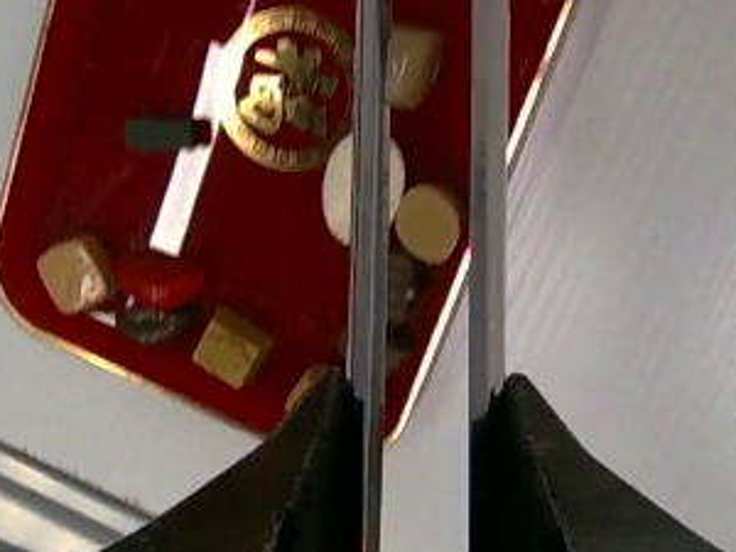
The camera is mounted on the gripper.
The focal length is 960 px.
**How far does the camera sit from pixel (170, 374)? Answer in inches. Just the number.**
14.2

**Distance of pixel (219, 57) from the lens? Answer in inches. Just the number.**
13.4

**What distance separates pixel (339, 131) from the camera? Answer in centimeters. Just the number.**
33.5

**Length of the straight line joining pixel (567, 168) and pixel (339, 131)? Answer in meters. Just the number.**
0.079

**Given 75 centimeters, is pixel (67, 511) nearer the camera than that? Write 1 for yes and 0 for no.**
1

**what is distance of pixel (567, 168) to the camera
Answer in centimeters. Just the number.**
31.9

